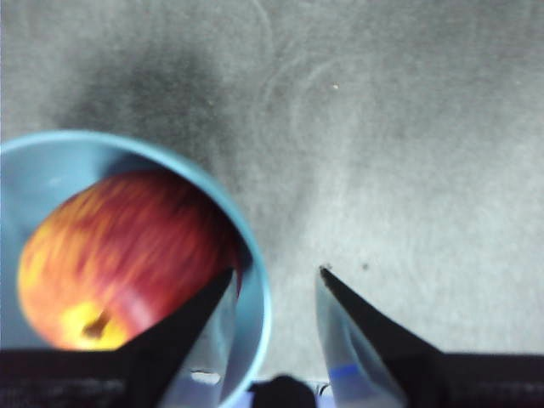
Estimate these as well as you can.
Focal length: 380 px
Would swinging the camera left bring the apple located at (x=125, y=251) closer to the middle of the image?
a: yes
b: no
a
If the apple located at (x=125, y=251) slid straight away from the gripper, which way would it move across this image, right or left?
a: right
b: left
b
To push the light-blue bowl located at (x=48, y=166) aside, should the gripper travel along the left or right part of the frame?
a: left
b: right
a
